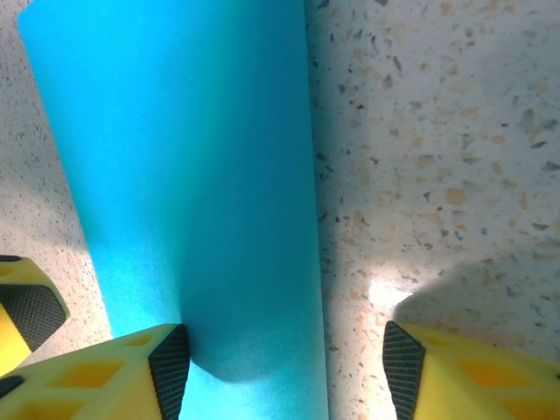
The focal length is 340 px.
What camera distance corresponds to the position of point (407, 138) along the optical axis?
0.256ft

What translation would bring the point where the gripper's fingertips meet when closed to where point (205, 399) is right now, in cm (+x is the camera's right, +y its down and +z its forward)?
(-2.3, 1.9, 0.6)

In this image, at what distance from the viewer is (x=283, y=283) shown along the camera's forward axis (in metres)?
0.081

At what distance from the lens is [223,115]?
68mm

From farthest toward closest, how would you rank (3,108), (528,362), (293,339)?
(3,108)
(293,339)
(528,362)

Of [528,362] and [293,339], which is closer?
[528,362]

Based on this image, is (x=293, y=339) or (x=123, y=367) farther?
(x=293, y=339)

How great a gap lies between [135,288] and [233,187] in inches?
1.89

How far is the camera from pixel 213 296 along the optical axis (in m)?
0.082

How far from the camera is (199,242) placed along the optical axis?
0.078 metres

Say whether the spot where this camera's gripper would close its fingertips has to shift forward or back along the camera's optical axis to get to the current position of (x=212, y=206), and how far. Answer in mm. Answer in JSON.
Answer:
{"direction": "back", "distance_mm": 18}

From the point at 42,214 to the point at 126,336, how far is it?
0.187 metres

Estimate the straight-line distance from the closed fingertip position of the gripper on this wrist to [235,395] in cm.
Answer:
2.0

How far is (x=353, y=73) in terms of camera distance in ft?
0.264

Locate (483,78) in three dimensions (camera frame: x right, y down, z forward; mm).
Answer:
(40, -27, 66)

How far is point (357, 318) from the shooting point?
0.332ft

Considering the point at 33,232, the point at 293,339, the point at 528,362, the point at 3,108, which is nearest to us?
the point at 528,362

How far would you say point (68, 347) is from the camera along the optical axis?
0.899 feet

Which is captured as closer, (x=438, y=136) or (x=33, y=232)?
(x=438, y=136)

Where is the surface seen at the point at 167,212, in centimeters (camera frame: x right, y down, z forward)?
(-2.6, 0.0, 7.9)

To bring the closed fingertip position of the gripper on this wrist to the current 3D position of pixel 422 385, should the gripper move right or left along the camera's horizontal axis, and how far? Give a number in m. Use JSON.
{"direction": "right", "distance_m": 0.027}

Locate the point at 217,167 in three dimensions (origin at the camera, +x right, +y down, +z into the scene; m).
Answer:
(-0.013, -0.010, 0.072)

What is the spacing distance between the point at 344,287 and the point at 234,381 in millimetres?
40

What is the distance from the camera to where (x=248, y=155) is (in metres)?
0.071

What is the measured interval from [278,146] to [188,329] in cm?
5.3

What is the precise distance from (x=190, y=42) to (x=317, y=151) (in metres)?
0.042
